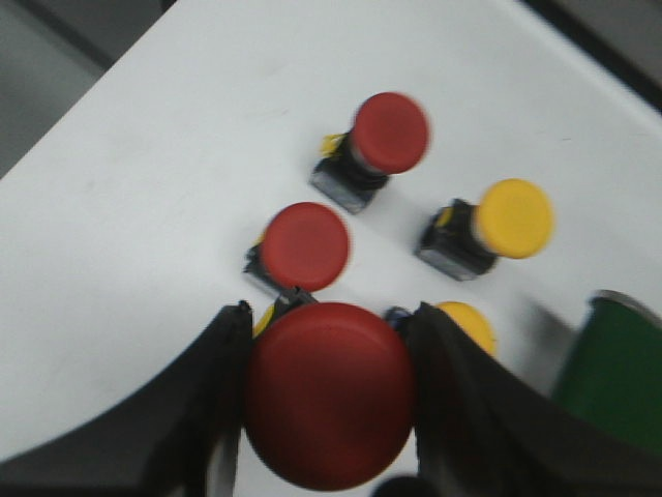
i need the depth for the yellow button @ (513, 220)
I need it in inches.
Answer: Roughly 9.2 in.
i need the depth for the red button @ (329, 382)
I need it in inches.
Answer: Roughly 4.1 in.
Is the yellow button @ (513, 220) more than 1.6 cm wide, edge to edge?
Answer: Yes
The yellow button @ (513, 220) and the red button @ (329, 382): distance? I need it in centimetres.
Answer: ~15.7 cm
